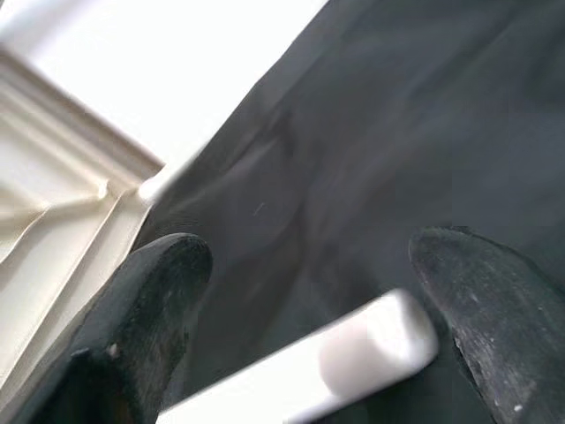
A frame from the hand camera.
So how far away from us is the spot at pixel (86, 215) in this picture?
559 millimeters.

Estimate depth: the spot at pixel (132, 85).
604 millimeters.

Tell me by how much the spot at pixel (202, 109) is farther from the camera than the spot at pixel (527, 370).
568 millimeters.

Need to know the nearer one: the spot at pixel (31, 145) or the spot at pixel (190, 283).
The spot at pixel (190, 283).

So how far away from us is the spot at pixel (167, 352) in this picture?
74 millimeters.

